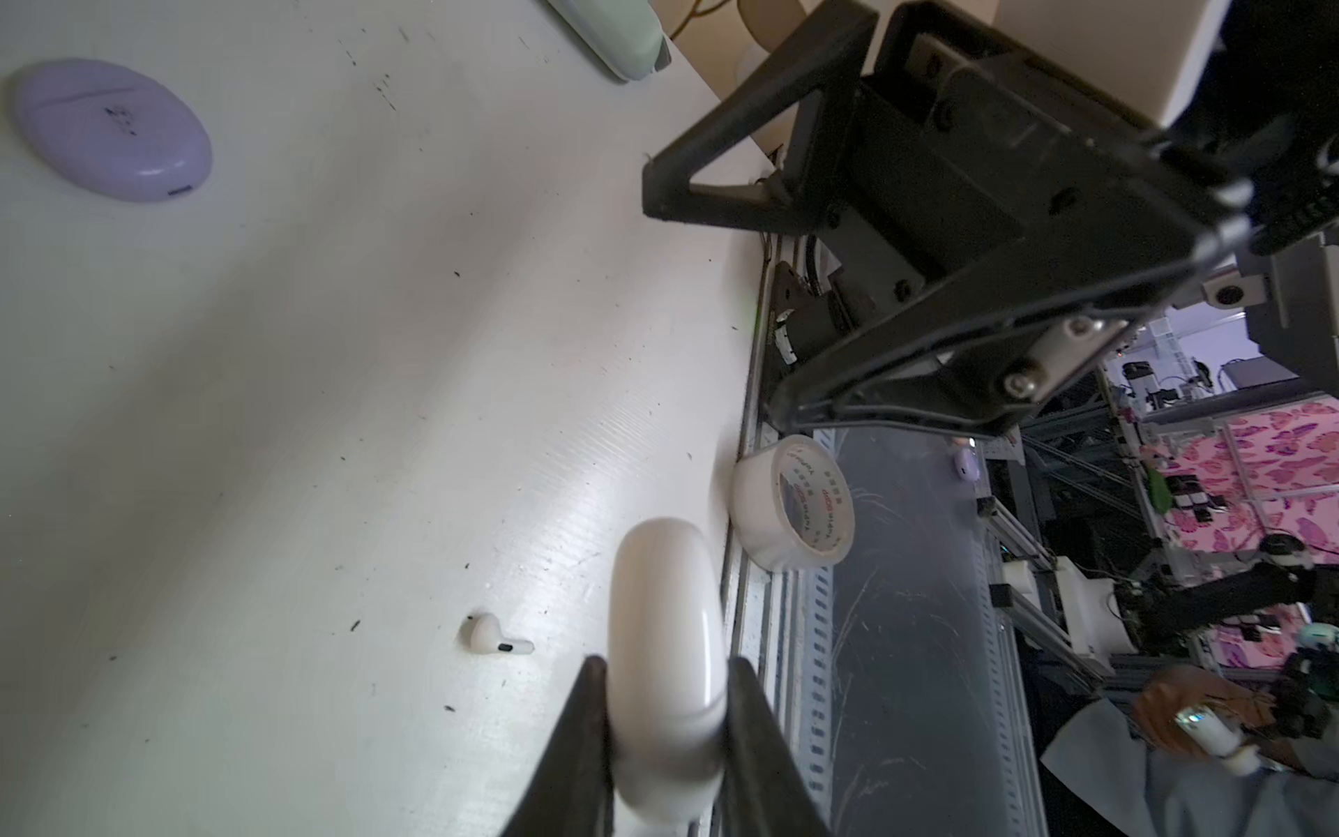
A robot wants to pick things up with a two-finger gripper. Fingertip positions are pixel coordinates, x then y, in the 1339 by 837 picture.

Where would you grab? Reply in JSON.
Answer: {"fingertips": [[481, 695], [499, 578]]}

